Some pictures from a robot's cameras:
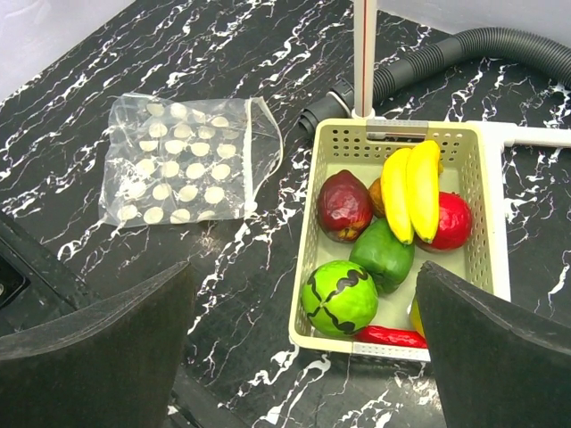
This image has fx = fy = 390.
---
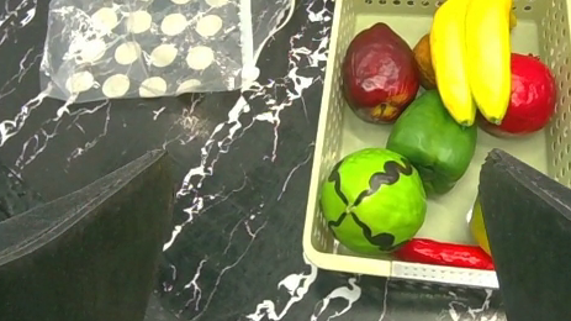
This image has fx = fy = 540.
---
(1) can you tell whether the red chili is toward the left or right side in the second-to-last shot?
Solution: right
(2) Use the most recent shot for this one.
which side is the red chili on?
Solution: right
